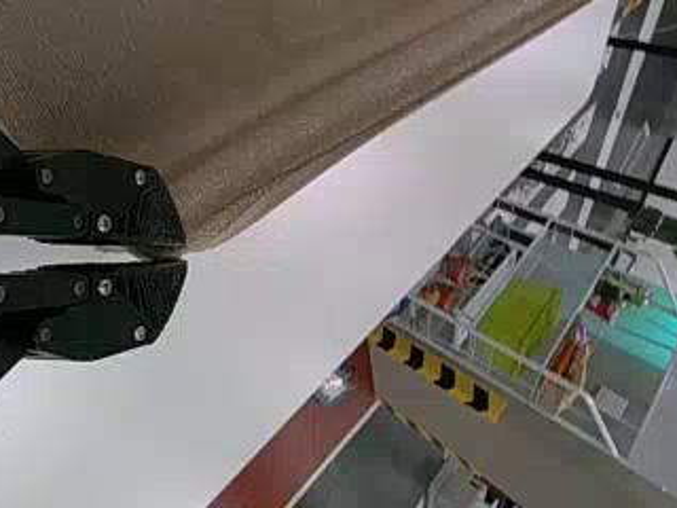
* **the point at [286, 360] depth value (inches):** 20.1
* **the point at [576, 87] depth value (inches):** 35.3
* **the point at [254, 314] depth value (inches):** 17.1
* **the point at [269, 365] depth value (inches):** 19.2
